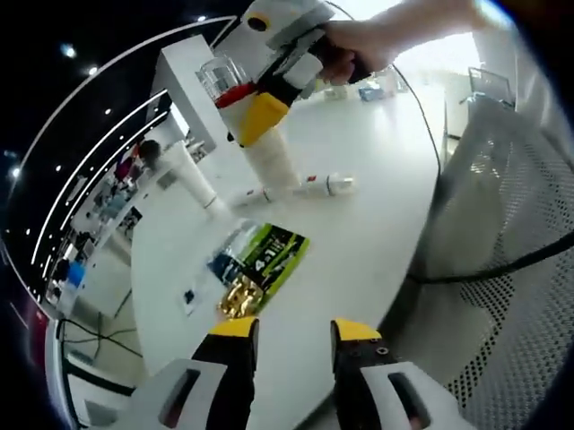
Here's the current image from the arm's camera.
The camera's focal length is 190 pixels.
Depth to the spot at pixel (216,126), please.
221.7 cm.
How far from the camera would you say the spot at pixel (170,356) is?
19.6 cm.
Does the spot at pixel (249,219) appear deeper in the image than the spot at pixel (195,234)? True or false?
False.
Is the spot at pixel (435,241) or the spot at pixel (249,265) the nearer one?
The spot at pixel (435,241).
